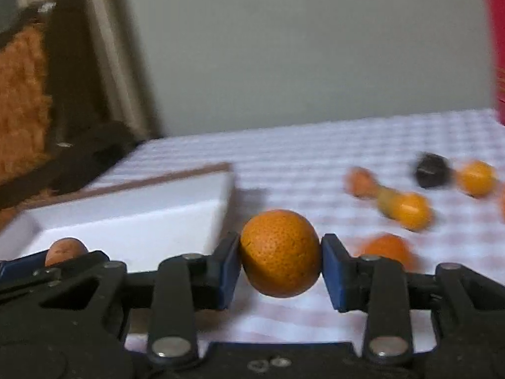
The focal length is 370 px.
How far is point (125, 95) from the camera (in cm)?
76.9
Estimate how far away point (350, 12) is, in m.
0.563
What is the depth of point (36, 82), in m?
0.660
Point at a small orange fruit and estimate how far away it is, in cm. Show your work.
Pixel: (280, 248)
Edges: (272, 210), (289, 296)
Size in the image = sqrt((289 - 272)**2 + (296 - 210)**2) = 88 px
Actual size ~ 3.3 cm
Depth = focal length * actual size / size in the image = 370 * 3.3 / 88 = 13.9 cm
